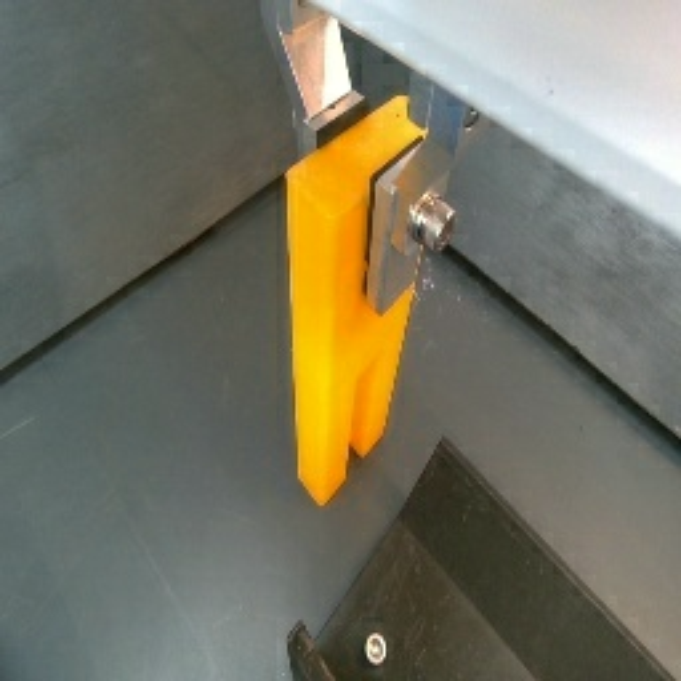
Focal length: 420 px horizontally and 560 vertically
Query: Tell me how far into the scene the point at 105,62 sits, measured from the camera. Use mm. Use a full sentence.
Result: Relative to the camera, the point at 105,62 sits at a depth of 269 mm.
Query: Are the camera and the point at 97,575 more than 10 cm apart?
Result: Yes.
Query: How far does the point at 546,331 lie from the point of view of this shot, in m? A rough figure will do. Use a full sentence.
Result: Along the camera's viewing axis, the point at 546,331 is 0.29 m out.
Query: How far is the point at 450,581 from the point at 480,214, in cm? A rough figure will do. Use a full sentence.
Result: The actual distance between the point at 450,581 and the point at 480,214 is close to 20 cm.
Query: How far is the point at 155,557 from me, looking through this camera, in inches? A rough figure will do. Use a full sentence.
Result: Relative to the camera, the point at 155,557 sits at a depth of 8 in.
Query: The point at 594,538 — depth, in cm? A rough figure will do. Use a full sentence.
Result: The camera is separated from the point at 594,538 by 23 cm.
